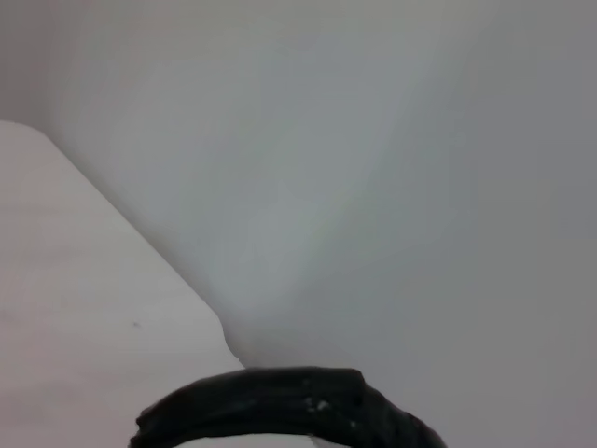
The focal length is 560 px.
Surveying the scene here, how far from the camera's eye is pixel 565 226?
0.38m

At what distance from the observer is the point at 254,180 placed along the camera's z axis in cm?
53.6

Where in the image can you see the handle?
(279,406)

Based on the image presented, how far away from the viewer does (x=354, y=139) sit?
47.2 cm

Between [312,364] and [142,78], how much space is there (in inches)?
14.27

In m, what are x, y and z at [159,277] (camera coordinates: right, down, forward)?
(-0.142, 0.051, 0.553)

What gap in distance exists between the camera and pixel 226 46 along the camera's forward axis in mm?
551

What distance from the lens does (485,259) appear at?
0.41 meters

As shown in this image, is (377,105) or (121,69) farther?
(121,69)

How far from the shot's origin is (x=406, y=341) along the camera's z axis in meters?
0.45

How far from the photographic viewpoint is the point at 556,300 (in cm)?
38.4

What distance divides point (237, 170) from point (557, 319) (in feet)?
1.01

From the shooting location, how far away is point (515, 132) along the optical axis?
1.302ft

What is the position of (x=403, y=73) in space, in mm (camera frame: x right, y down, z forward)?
(77, -119, 444)

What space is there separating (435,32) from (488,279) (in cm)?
18.8

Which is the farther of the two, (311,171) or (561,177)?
(311,171)

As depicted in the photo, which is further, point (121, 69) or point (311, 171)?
point (121, 69)

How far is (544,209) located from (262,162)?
9.92 inches
